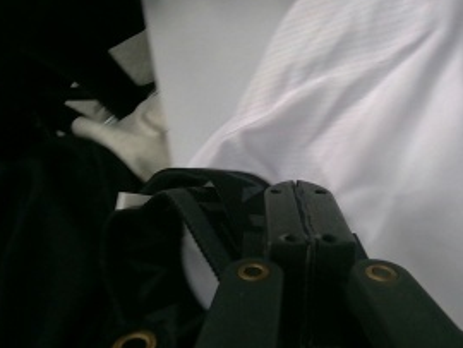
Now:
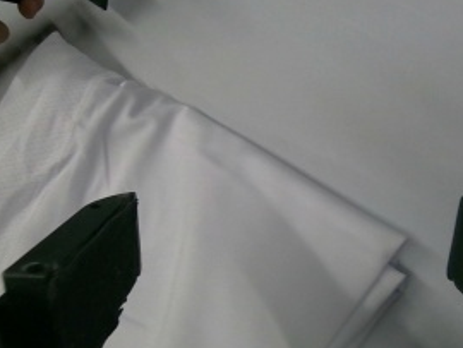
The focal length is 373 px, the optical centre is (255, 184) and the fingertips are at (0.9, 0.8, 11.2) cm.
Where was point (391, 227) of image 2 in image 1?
out of view
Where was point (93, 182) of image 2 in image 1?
[443, 76]
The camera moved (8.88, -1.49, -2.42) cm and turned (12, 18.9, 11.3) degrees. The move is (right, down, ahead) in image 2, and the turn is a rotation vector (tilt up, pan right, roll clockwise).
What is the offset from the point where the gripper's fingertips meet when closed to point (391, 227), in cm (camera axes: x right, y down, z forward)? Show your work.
Same point in image 1: out of view, so can't triangulate
Depth ~ 13.2 cm
Right of the camera = (x - centre x) * depth / focal length = (391 - 255) * 13.2 / 373 = 4.8 cm
Down from the camera = (y - centre y) * depth / focal length = (227 - 184) * 13.2 / 373 = 1.5 cm
Offset = (right, down, depth) - fingertips = (4.8, 1.5, 13.2) - (0.9, 0.8, 11.2) = (3.9, 0.7, 2.0) cm
Between the fingers? no
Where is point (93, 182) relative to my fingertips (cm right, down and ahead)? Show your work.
Same point in image 1: (443, 76)
Lens distortion: small
Without the rotation = (443, 76) rotated by (-12, -18.9, -11.3) degrees = (289, 144)
Shift in x = 289 - 93 = 196 px
Pixels from centre = 289 - 255 = 34 px
Depth = (focal length * move right - pixels from centre * move ahead) / shift = (373 * 8.88 - 34 * (-2.42)) / 196 = (3312.24 - (-82.28)) / 196 = 3394.52 / 196 = 17.3 cm
Right of the camera = (x - centre x) * depth / focal length = (93 - 255) * 17.3 / 373 = -7.5 cm
Down from the camera = (y - centre y) * depth / focal length = (182 - 184) * 17.3 / 373 = -0.1 cm
Offset = (right, down, depth) - fingertips = (-7.5, -0.1, 17.3) - (0.9, 0.8, 11.2) = (-8.4, -0.9, 6.1) cm
Between the fingers? no
